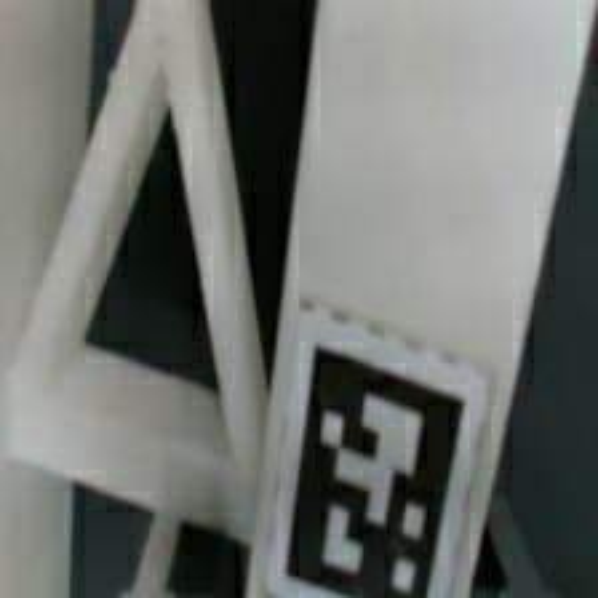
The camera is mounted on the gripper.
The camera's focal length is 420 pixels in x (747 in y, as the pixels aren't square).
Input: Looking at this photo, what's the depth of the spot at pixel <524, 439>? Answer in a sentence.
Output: It's 8.9 centimeters away.
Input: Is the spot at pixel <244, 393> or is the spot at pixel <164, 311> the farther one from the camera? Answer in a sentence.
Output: It would be the spot at pixel <164, 311>.
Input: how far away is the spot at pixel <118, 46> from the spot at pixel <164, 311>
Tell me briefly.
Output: Roughly 3.1 centimeters in a straight line.
